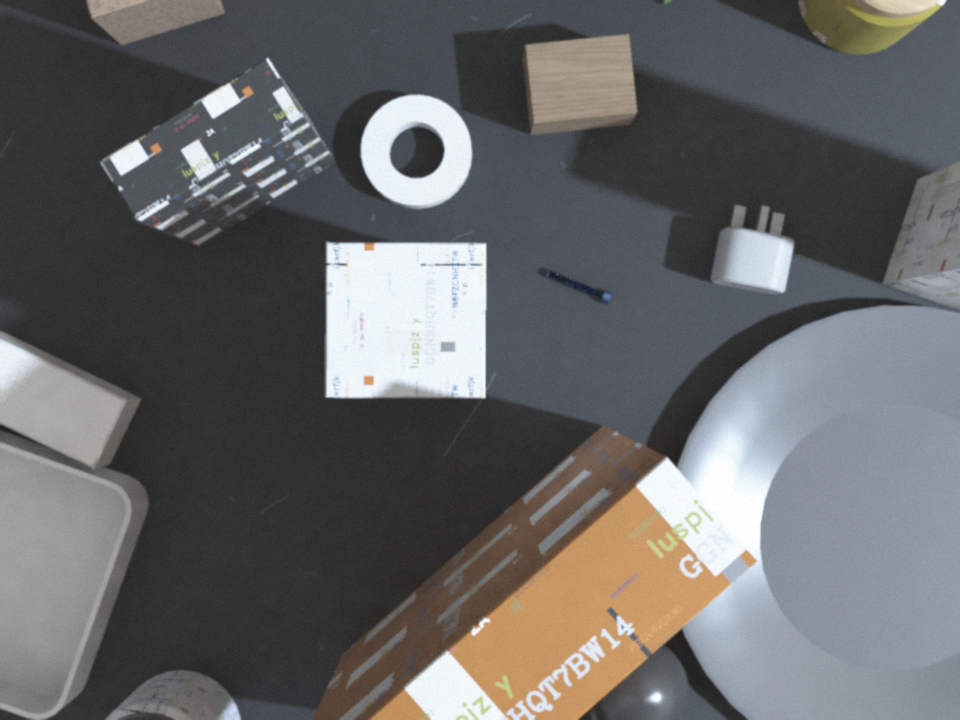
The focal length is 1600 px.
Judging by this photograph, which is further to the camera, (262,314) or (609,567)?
(262,314)

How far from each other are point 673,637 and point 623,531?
1.077ft

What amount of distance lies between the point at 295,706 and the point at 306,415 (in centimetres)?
16.6

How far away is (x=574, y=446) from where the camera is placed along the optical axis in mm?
913

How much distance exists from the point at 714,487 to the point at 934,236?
18.4 centimetres

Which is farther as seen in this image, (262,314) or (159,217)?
(262,314)

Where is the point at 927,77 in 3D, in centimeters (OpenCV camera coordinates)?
(25.5, -16.1, 91.4)

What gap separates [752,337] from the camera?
35.95 inches

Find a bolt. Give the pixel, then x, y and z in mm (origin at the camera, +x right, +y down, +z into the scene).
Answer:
(582, 287), at (58, -41, 908)

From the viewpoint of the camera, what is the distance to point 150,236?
91.3 cm

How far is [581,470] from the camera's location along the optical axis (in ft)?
2.598

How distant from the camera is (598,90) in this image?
2.850 ft

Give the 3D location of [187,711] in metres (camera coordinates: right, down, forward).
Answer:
(-0.151, 0.181, 0.825)

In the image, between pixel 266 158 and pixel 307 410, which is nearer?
pixel 266 158

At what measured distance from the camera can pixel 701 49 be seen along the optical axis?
91.4 centimetres

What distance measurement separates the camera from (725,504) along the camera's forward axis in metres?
0.902

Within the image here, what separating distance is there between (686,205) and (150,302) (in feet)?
1.020

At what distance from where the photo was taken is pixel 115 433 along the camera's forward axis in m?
0.887
